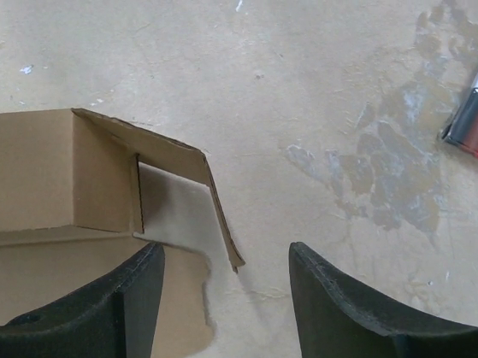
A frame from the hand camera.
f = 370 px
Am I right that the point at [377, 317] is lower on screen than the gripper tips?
yes
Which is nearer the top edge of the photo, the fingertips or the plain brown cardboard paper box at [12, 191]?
the plain brown cardboard paper box at [12, 191]
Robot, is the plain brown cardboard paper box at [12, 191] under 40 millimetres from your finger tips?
no
